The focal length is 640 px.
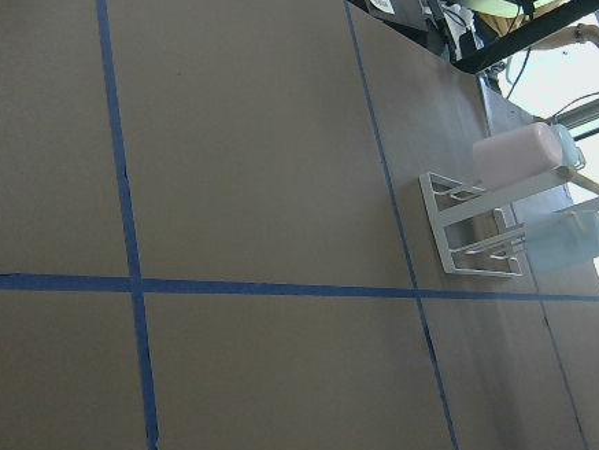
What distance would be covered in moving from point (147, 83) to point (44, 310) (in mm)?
211

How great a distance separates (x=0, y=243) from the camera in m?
0.360

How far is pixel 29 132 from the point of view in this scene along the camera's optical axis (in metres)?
0.398

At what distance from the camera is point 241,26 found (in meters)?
0.631

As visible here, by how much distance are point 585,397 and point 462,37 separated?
833mm

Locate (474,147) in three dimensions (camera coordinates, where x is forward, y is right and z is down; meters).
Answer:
(0.814, 0.219, -0.098)

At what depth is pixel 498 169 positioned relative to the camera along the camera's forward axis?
78.9 cm

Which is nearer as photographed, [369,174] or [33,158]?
[33,158]

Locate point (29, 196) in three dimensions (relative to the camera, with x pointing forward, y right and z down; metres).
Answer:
(0.384, -0.167, -0.017)

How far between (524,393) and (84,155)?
2.253 ft

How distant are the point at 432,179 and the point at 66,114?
0.547 meters

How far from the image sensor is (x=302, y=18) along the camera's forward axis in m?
0.734

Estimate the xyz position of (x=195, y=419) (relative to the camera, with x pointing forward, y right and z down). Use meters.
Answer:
(0.433, -0.071, 0.131)

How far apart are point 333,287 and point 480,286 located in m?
0.342

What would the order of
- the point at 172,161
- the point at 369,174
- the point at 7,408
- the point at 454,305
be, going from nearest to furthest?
the point at 7,408
the point at 172,161
the point at 369,174
the point at 454,305

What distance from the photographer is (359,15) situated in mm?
867

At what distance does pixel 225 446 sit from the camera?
1.463ft

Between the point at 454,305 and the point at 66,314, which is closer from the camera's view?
the point at 66,314

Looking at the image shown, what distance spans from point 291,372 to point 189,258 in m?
0.131

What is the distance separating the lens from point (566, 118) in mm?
1413

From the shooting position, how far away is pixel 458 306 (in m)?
0.807

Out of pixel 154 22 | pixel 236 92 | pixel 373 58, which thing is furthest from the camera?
pixel 373 58

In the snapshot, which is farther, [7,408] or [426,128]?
[426,128]
